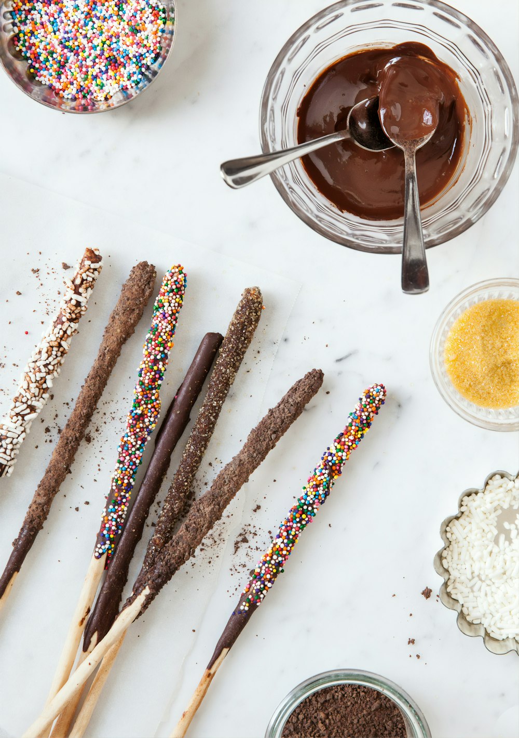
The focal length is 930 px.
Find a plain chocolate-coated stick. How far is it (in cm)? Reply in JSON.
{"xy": [149, 490], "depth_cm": 49.2}
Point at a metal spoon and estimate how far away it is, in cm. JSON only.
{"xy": [271, 161], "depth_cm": 41.0}
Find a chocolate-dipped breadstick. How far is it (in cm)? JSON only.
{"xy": [128, 455], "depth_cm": 48.9}
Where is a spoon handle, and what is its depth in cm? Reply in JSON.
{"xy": [413, 235], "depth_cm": 41.9}
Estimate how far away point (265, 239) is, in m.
0.50
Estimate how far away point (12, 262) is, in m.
0.50
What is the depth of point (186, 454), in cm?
49.1
